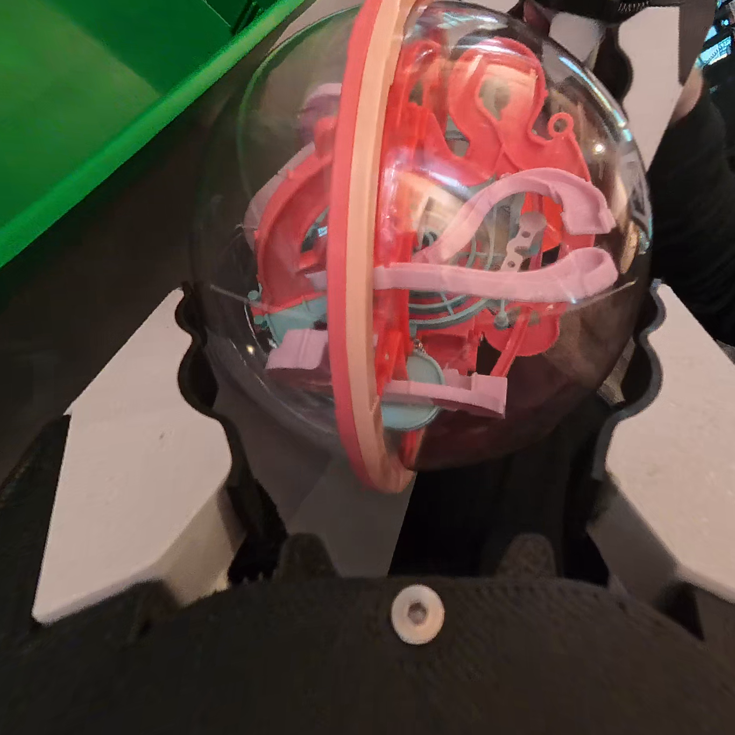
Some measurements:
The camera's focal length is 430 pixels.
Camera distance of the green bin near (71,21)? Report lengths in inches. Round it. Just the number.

7

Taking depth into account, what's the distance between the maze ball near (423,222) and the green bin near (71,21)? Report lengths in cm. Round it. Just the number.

21

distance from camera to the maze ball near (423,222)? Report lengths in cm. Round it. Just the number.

9

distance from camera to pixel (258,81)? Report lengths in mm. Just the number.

111

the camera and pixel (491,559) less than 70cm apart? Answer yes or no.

yes

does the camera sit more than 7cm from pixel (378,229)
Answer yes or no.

yes

